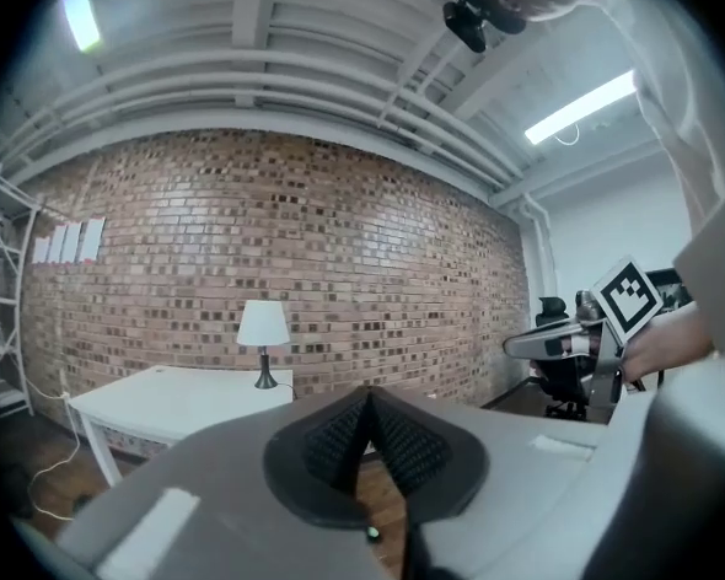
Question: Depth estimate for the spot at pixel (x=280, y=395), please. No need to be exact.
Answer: 63 cm

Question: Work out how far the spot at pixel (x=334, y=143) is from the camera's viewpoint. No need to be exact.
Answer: 127 cm

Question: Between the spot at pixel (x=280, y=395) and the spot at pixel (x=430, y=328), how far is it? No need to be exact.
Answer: 113 cm

